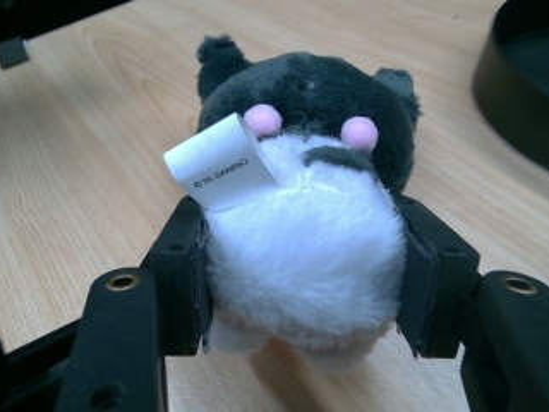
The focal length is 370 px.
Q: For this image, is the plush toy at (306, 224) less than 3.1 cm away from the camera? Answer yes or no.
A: No
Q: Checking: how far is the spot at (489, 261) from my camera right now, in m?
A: 0.136 m
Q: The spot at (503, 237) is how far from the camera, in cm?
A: 14.3 cm
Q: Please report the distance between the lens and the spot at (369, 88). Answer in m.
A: 0.100 m
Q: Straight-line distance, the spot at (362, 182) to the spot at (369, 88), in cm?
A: 3.4 cm
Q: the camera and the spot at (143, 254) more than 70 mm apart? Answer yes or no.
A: Yes
